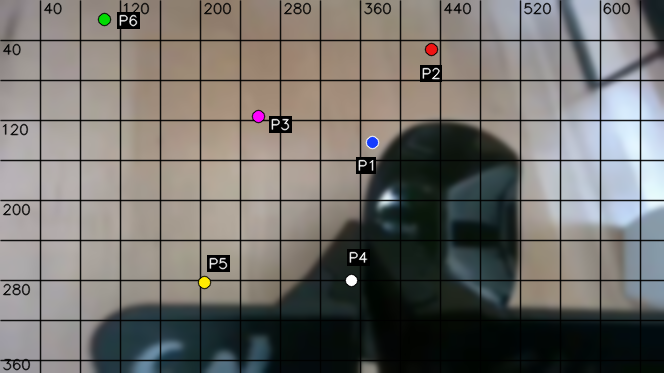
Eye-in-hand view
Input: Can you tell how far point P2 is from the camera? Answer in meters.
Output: 0.227 m
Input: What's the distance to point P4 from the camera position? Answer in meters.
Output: 0.068 m
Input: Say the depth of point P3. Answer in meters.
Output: 0.175 m
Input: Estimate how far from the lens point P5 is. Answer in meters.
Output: 0.145 m
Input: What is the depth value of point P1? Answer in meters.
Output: 0.191 m
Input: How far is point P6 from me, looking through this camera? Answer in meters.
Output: 0.167 m
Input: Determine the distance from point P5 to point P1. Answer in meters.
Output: 0.112 m
